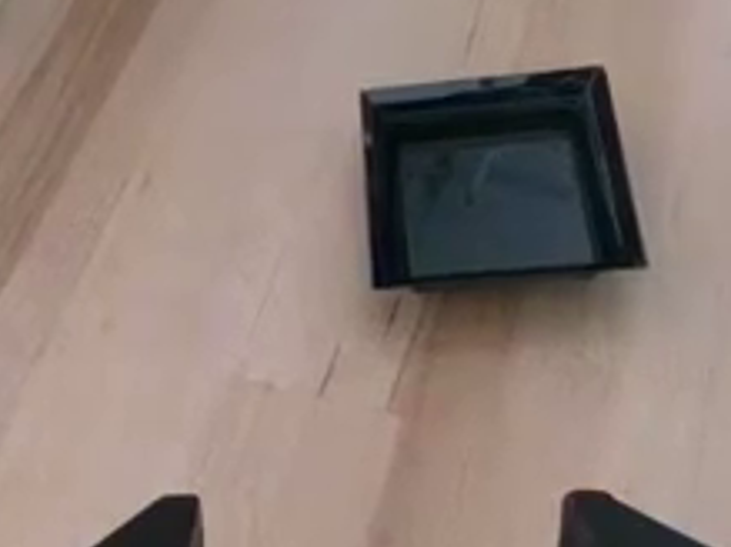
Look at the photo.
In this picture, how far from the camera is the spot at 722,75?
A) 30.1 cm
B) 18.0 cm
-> A
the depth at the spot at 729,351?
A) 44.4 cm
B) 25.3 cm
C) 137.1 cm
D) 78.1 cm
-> B
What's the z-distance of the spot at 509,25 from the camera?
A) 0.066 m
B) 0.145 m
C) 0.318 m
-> C
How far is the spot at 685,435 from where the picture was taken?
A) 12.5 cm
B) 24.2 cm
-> B
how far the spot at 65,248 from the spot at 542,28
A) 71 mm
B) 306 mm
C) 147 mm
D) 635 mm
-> C
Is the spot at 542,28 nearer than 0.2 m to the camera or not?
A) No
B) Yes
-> A
